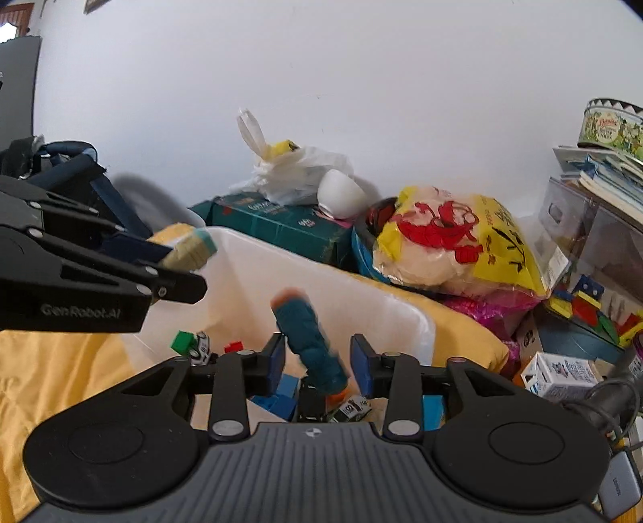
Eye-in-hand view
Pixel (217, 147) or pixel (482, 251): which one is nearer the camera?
Pixel (482, 251).
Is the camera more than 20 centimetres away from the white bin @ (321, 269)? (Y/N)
Y.
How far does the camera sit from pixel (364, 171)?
~58.6 centimetres.
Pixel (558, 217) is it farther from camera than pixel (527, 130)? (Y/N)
N.
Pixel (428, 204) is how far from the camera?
~38.3 centimetres.
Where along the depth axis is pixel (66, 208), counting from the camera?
~13.1 centimetres.
